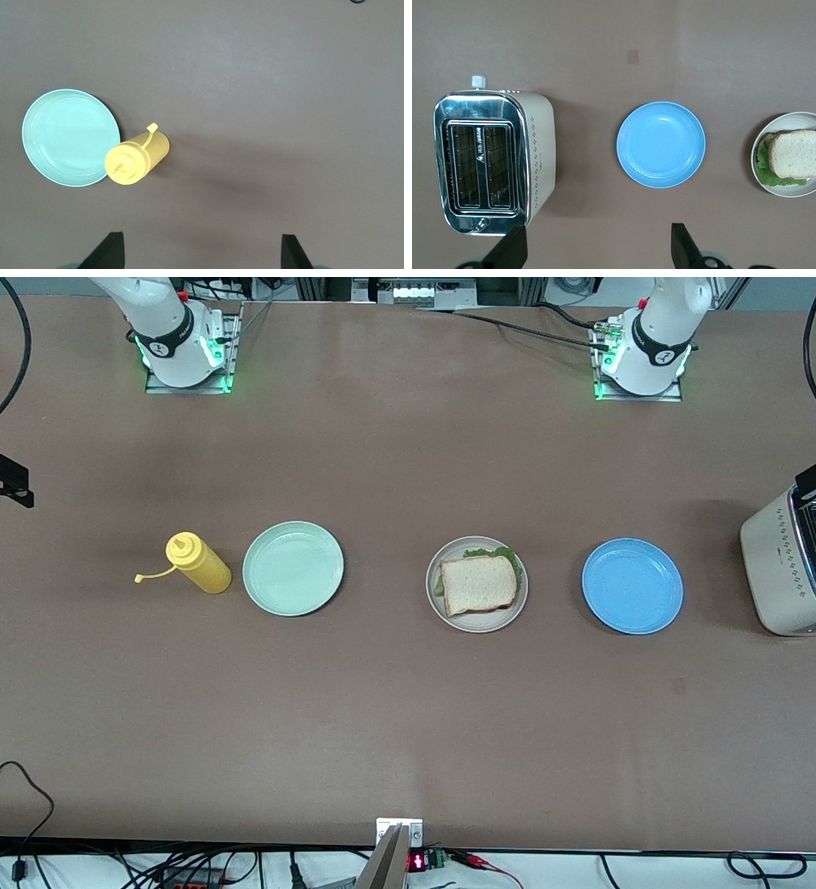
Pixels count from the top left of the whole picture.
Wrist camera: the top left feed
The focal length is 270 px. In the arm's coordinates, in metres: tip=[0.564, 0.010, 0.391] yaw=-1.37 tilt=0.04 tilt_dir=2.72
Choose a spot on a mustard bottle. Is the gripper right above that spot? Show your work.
Mustard bottle: at (135, 156)
Spot straight below the gripper: (220, 143)
Error right in the picture ≈ -0.119 m
Error up in the picture ≈ 0.006 m, after correcting for the viewing angle (in raw pixels, the point is below the landing spot)
Picture right, in the arm's axes = (cos(yaw), sin(yaw)) = (cos(-1.37), sin(-1.37)) = (0.199, -0.980)
Picture up, in the arm's axes = (-sin(yaw), cos(yaw)) = (0.980, 0.199)
Move = error right × picture right + error up × picture up = -0.119 × (0.199, -0.980) + 0.006 × (0.980, 0.199) = (-0.018, 0.118) m
Goal = tip + move = (0.564, 0.010) + (-0.018, 0.118) = (0.546, 0.128) m
Distance to move = √((-0.018)² + 0.118²) = 0.119 m
Lined up (within 0.02 m)? 0.119 ≥ 0.02, so no
